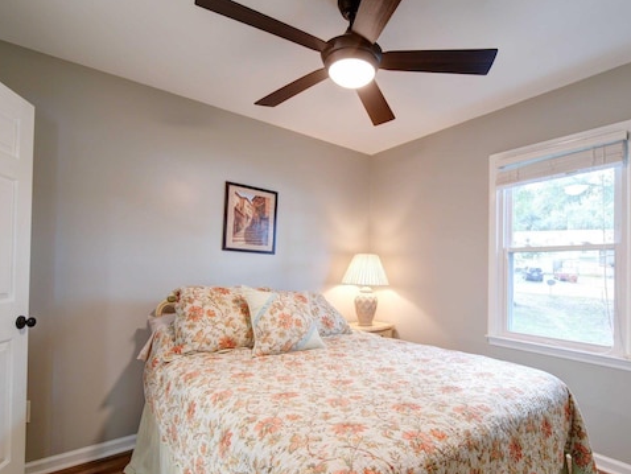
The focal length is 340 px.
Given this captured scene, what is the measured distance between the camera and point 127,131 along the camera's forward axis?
2621mm

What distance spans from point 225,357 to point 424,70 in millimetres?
1803

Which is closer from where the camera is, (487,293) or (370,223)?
(487,293)

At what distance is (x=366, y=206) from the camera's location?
381 centimetres

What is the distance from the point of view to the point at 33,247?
2.27 metres

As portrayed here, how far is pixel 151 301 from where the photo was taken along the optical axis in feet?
8.46

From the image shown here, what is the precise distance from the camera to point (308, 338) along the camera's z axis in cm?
208

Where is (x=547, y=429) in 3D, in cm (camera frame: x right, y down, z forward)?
(99, 82, 128)

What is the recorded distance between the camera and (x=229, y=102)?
2.87m

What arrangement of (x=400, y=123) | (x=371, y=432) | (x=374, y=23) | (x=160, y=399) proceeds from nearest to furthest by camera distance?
(x=371, y=432), (x=374, y=23), (x=160, y=399), (x=400, y=123)

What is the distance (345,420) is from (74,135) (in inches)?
96.2

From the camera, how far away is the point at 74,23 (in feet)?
6.94

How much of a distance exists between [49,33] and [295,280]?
2234 millimetres

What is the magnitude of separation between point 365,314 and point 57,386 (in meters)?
2.26

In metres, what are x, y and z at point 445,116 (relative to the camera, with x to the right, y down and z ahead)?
(1.11, -1.00, 2.86)

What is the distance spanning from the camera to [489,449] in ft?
3.41

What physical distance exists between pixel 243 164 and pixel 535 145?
2286 millimetres

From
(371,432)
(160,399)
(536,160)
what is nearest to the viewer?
(371,432)

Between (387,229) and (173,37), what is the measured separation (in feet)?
7.71

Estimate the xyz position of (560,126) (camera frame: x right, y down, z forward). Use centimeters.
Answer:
(173, -77, 228)

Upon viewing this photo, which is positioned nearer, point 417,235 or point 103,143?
point 103,143

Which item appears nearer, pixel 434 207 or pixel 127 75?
pixel 127 75

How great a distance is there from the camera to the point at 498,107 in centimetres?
264
